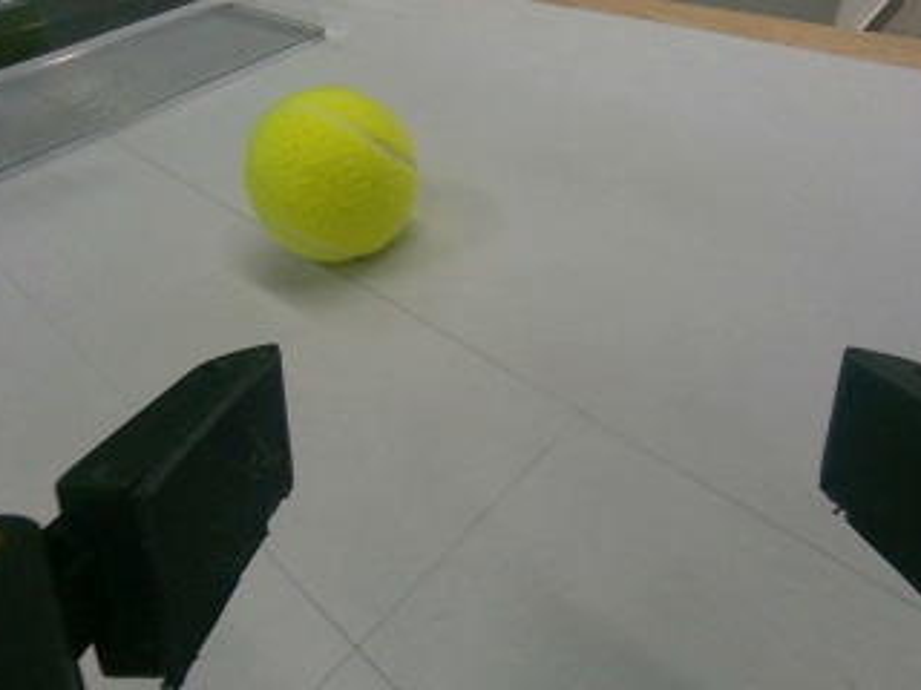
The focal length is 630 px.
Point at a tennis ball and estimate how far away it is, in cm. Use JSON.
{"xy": [329, 168], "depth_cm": 22.1}
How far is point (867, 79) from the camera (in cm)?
34.0
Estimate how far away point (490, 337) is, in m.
0.225
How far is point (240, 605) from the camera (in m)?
0.165
